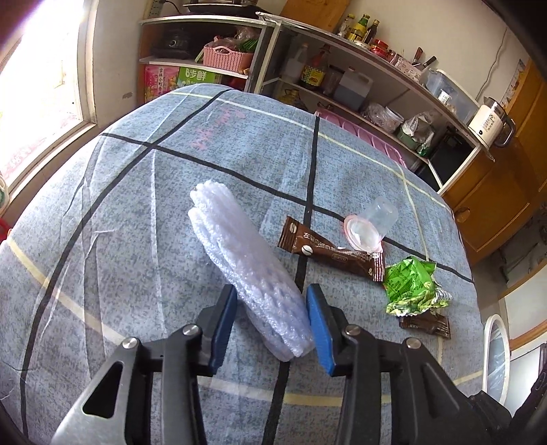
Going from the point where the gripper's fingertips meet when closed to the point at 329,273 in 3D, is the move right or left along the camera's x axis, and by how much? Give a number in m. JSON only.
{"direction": "right", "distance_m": 0.045}

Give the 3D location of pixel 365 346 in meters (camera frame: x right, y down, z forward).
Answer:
(0.035, 0.041, 0.065)

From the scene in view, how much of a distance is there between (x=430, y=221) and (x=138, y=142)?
402 mm

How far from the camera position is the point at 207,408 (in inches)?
3.21

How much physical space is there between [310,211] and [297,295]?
0.092 m

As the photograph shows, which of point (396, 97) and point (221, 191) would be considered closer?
point (221, 191)

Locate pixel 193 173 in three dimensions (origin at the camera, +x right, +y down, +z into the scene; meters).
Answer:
(-0.066, -0.053, 0.167)

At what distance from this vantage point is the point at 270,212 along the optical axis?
0.170 metres

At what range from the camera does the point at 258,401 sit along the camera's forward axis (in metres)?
0.092

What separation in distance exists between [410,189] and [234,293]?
329 millimetres

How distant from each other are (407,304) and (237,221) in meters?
0.132

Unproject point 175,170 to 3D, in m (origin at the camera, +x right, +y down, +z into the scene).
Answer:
(-0.082, -0.056, 0.163)

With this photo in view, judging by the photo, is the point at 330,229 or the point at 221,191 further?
the point at 330,229

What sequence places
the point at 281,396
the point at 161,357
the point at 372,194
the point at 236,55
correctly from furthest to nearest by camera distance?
the point at 236,55
the point at 372,194
the point at 281,396
the point at 161,357

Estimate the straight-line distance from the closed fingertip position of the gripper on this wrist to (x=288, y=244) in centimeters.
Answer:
3.7

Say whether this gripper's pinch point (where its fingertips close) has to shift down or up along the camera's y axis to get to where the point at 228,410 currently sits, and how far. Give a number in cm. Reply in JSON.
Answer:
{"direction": "down", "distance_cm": 6.1}

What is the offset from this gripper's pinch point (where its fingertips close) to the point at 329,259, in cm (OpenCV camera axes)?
(4.4, -1.6, 2.2)

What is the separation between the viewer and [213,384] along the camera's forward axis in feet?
0.299

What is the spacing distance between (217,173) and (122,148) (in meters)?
0.107

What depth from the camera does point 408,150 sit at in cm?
100.6

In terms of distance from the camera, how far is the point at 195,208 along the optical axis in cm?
12.8

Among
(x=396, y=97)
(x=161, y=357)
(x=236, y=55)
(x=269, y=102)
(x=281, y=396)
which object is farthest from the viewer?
(x=396, y=97)

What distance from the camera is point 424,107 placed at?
813 mm

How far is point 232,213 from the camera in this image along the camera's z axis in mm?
126

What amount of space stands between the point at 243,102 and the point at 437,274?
36.2 centimetres

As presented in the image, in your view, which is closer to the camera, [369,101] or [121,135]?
[121,135]

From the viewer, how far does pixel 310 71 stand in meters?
0.820
